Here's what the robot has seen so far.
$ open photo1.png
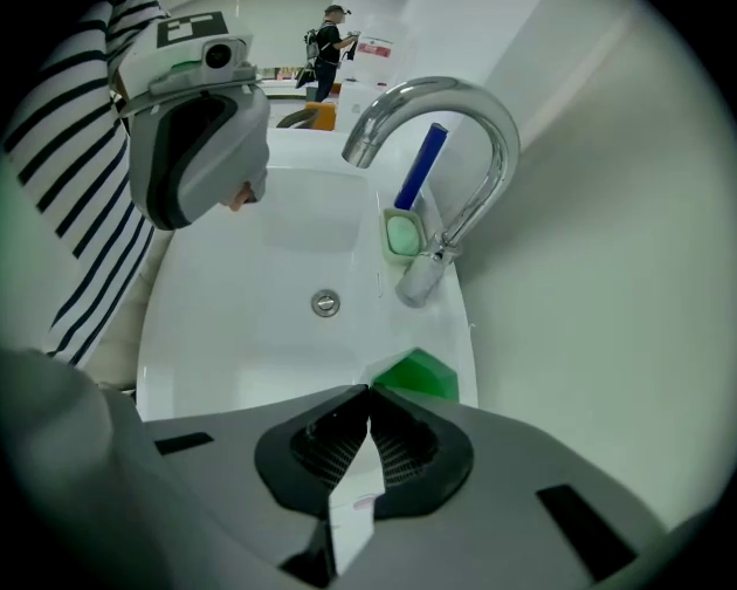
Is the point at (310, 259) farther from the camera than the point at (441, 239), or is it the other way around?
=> the point at (310, 259)
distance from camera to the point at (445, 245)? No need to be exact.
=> 21 centimetres
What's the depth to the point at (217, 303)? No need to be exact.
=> 34 centimetres
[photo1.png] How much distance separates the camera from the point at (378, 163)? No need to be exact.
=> 45 centimetres
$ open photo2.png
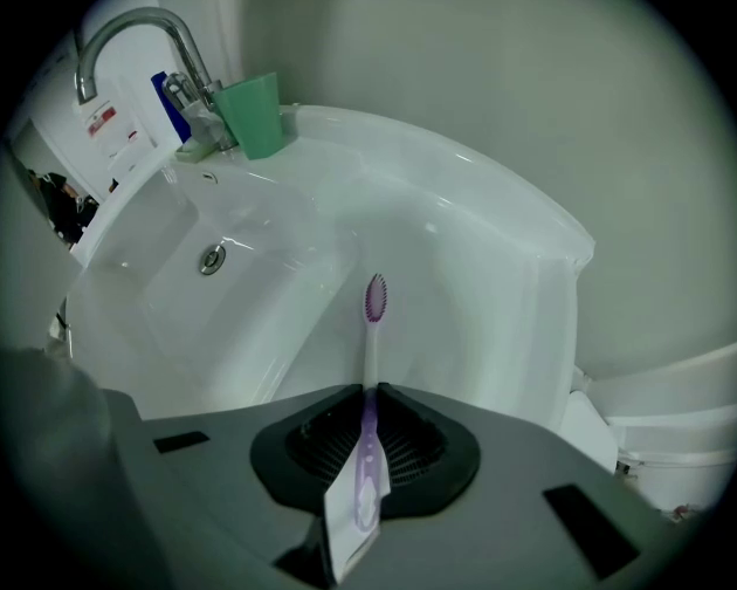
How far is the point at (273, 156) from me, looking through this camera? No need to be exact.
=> 18 centimetres
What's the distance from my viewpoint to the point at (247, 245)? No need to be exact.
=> 28 centimetres
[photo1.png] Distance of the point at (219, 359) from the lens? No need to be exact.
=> 30 centimetres
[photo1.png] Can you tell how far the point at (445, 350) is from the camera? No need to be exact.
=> 26 centimetres
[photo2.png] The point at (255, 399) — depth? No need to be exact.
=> 20 centimetres
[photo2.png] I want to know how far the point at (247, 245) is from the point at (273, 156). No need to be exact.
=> 16 centimetres
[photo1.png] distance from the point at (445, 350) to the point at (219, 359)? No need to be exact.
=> 45 centimetres
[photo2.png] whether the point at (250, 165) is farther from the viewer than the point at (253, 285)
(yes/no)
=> no
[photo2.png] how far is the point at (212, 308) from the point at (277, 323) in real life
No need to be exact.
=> 14 centimetres
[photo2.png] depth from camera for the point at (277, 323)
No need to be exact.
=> 23 centimetres
